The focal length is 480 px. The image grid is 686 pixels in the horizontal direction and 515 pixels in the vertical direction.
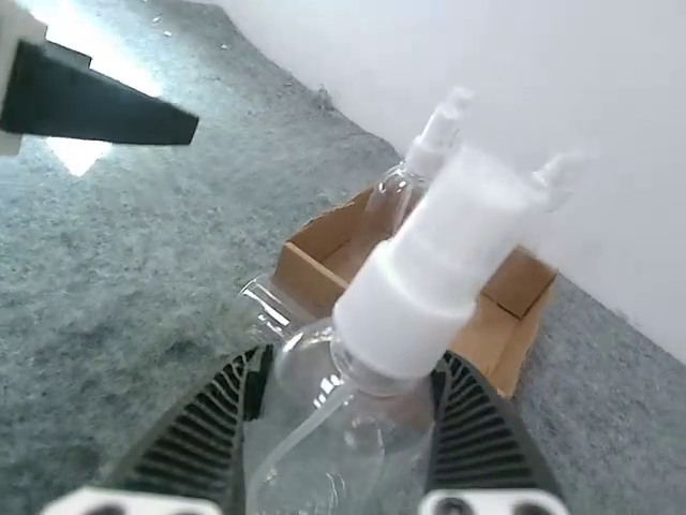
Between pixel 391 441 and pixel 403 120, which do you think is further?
pixel 403 120

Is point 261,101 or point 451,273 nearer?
point 451,273

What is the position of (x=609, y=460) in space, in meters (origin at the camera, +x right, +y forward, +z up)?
(0.173, 0.327, -0.136)

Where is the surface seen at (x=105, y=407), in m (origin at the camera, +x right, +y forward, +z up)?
(-0.123, 0.241, -0.074)

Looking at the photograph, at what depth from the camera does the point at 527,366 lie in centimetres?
36.9

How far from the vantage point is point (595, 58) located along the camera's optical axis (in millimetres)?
421

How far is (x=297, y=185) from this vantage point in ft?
1.461

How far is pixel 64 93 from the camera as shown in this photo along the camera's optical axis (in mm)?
144

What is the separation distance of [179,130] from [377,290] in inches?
4.96

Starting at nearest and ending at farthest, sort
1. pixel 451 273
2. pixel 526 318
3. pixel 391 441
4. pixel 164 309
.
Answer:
1. pixel 451 273
2. pixel 391 441
3. pixel 164 309
4. pixel 526 318

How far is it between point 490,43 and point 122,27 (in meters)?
0.423

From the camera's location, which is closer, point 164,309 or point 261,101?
point 164,309

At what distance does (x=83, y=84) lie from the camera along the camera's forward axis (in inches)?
5.73

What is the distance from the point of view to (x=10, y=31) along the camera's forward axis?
0.127m

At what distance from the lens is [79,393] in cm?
24.2

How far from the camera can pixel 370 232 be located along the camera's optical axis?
35.2 centimetres

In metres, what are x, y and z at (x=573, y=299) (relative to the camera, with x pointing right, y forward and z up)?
(0.210, 0.462, -0.039)

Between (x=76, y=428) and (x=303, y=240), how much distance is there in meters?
0.162

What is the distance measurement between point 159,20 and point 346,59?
0.254 meters

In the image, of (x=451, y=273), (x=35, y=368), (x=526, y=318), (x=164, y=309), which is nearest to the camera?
(x=451, y=273)

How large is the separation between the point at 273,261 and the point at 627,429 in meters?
0.288

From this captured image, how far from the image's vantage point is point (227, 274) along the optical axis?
0.333 meters

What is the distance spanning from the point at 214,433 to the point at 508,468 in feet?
0.173
